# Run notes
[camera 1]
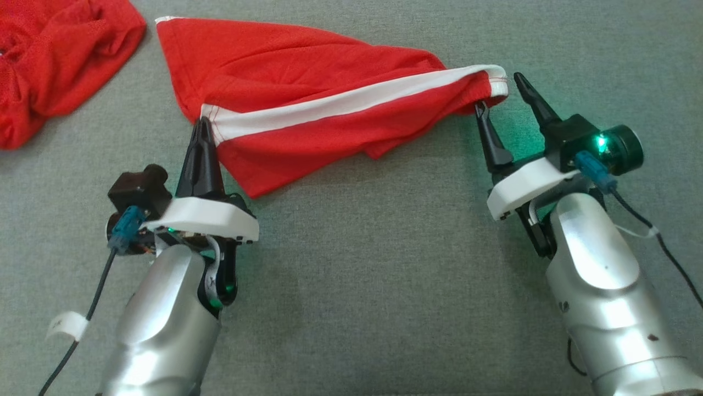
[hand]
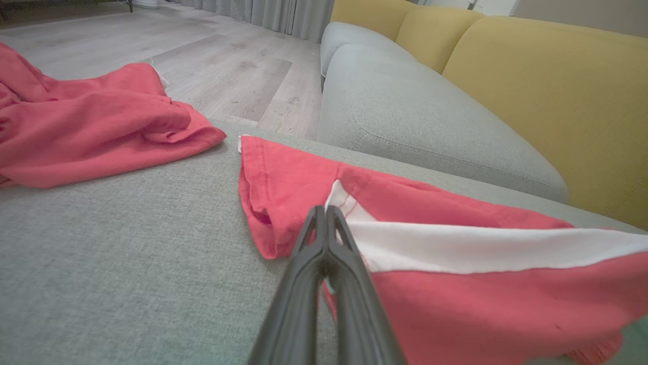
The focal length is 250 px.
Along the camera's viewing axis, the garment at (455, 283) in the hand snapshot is 12.6 centimeters out.
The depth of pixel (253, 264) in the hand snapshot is 14.1 centimeters.
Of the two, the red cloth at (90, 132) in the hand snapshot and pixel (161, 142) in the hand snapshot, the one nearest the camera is the red cloth at (90, 132) in the hand snapshot.
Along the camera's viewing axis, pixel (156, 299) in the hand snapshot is 11.5 centimeters out.
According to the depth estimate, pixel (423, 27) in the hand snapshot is 169.5 centimeters from the camera.
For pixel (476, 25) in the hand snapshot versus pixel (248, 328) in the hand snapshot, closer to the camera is pixel (248, 328) in the hand snapshot.
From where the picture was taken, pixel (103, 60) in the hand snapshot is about 117.8 centimeters away.
